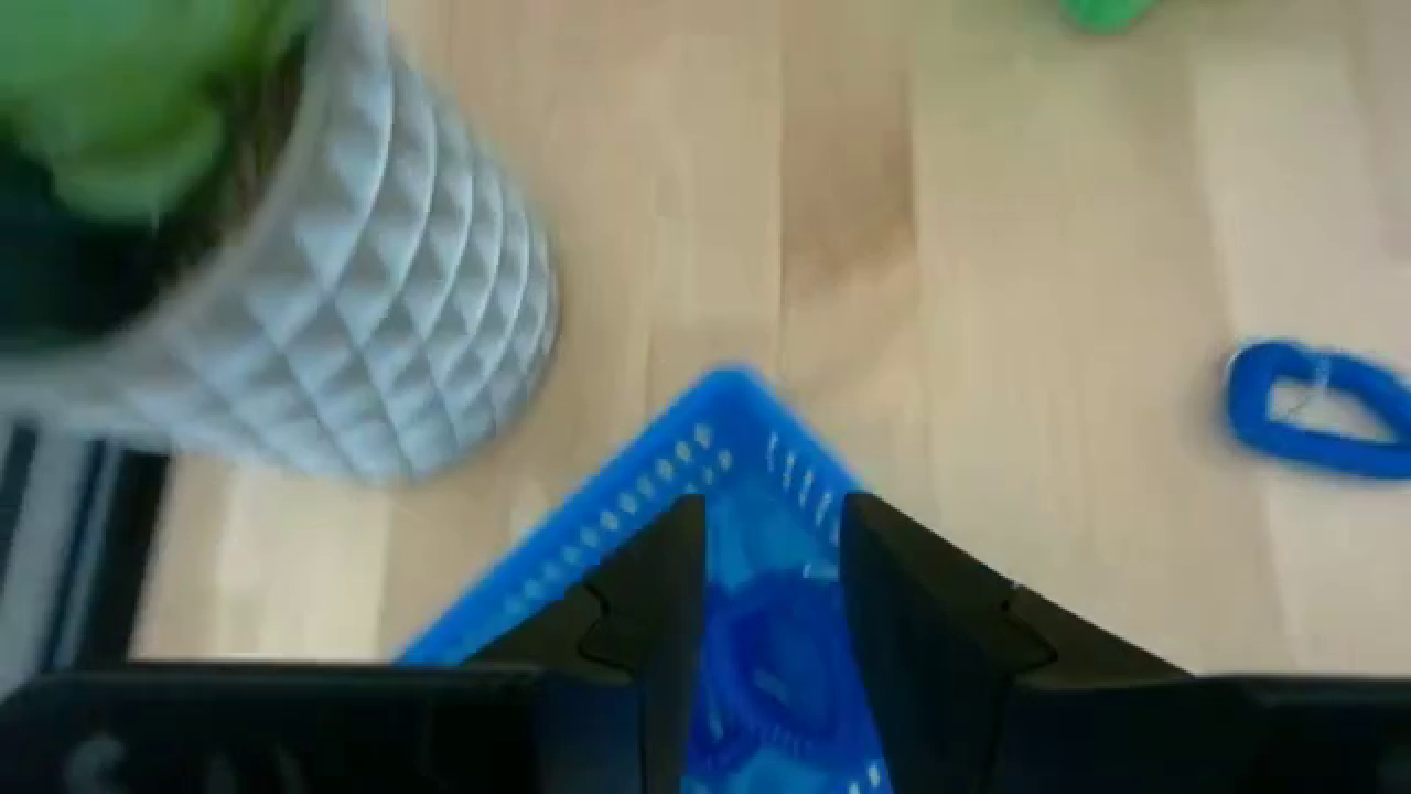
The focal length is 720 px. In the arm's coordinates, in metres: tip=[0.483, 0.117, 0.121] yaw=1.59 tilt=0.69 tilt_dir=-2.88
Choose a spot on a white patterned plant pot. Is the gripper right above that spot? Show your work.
White patterned plant pot: at (340, 351)
Going straight down, the gripper lands at: (822, 583)
Error right in the image ~ -0.107 m
Error up in the image ~ 0.049 m
Image right, in the arm's axes = (cos(yaw), sin(yaw)) = (cos(1.59), sin(1.59)) = (-0.019, 1.000)
Image up, in the arm's axes = (-sin(yaw), cos(yaw)) = (-1.000, -0.019)
Move = error right * image right + error up * image up = -0.107 * (-0.019, 1.000) + 0.049 * (-1.000, -0.019) = (-0.047, -0.108) m
Goal = tip + move = (0.483, 0.117) + (-0.047, -0.108) = (0.436, 0.009) m
Length of the move = sqrt((-0.047)**2 + (-0.108)**2) = 0.118 m
Lined up (within 0.02 m)? 0.118 >= 0.02, so no
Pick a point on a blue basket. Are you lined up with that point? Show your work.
Blue basket: at (781, 720)
Going straight down, the gripper lands at: (822, 583)
Error right in the image ~ -0.014 m
Error up in the image ~ -0.040 m
Image right, in the arm's axes = (cos(yaw), sin(yaw)) = (cos(1.59), sin(1.59)) = (-0.019, 1.000)
Image up, in the arm's axes = (-sin(yaw), cos(yaw)) = (-1.000, -0.019)
Move = error right * image right + error up * image up = -0.014 * (-0.019, 1.000) + (-0.040) * (-1.000, -0.019) = (0.040, -0.013) m
Goal = tip + move = (0.483, 0.117) + (0.040, -0.013) = (0.523, 0.104) m
Length of the move = sqrt(0.040**2 + (-0.013)**2) = 0.042 m
Lined up (within 0.02 m)? 0.042 >= 0.02, so no
